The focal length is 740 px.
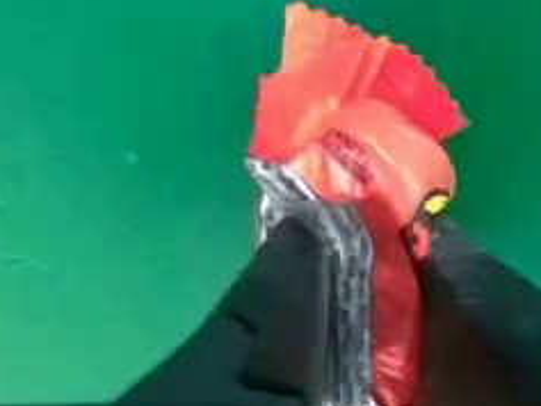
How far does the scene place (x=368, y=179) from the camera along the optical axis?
92 millimetres

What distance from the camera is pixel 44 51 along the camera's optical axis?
0.340ft

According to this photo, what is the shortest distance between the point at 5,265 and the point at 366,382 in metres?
0.06

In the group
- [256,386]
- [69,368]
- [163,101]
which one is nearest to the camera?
[256,386]

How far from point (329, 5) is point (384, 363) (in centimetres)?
4.6

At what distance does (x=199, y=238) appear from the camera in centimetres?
11.0

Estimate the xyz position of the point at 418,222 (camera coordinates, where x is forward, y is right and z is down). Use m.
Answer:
(0.093, 0.019, 0.002)

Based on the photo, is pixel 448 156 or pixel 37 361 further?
pixel 37 361

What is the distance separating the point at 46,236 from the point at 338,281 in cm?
4.9

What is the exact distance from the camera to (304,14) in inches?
3.71

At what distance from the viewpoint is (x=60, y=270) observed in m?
0.12

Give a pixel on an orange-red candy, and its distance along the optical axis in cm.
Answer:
(350, 149), 9.2 cm

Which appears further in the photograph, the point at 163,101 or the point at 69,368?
the point at 69,368

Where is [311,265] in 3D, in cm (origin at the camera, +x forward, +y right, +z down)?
(8.8, 0.5, 0.7)

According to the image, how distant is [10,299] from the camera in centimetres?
12.1

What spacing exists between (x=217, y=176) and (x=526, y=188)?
0.04m

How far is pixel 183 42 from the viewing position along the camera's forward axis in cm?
9.9

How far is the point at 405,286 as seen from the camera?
0.09 m
